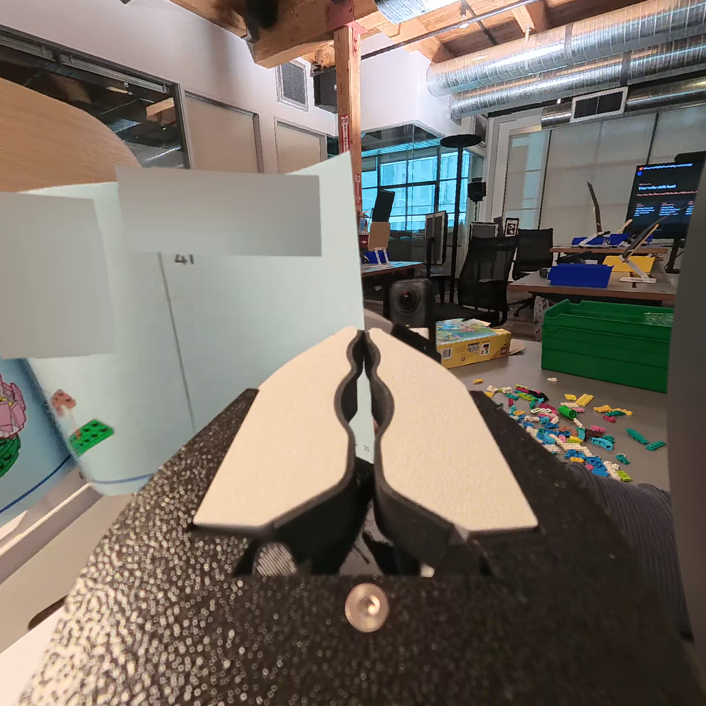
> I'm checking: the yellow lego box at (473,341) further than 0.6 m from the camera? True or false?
True.
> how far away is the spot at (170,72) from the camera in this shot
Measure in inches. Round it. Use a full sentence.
Along the camera's viewing axis, the spot at (170,72) is 138 in out.
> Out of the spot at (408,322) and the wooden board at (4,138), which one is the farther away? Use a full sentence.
Between the spot at (408,322) and the wooden board at (4,138), the object deeper in the scene is the spot at (408,322).
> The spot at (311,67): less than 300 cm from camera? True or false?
False.
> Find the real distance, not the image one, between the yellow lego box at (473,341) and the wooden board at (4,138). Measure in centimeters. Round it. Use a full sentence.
Measured in 3D, the distance from the yellow lego box at (473,341) to the wooden board at (4,138) is 78 cm.
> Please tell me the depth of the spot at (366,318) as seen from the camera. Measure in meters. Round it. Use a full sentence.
From where the picture was taken, the spot at (366,318) is about 0.24 m away.
